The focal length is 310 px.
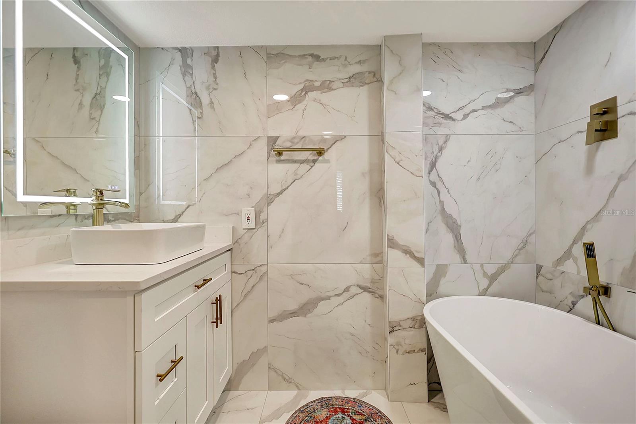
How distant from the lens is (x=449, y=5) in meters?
1.58

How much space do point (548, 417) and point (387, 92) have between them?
188cm

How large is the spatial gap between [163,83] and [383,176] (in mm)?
1554

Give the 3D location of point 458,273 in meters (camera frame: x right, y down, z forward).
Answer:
(0.93, 0.41, 2.04)

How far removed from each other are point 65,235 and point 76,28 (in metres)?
0.99

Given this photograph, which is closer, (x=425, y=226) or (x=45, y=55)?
(x=45, y=55)

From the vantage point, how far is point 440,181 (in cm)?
204

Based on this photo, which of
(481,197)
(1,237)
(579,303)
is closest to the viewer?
(1,237)

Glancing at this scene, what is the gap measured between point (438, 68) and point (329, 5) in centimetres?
87

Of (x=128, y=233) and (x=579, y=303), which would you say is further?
(x=579, y=303)

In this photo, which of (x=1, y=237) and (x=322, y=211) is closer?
(x=1, y=237)

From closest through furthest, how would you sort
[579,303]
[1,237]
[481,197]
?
[1,237]
[579,303]
[481,197]

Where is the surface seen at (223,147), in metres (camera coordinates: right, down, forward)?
(-0.62, -0.42, 2.03)

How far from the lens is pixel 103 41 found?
5.42ft

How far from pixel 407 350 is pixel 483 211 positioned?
1015mm

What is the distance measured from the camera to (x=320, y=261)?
80.3 inches

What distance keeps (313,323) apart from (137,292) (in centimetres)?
128

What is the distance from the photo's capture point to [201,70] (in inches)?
80.1

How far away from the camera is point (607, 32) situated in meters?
1.52

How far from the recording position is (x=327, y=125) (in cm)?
203

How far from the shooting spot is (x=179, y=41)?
1934mm

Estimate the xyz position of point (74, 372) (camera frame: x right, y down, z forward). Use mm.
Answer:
(-752, 498, 960)

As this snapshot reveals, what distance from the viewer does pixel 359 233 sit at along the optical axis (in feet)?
6.67
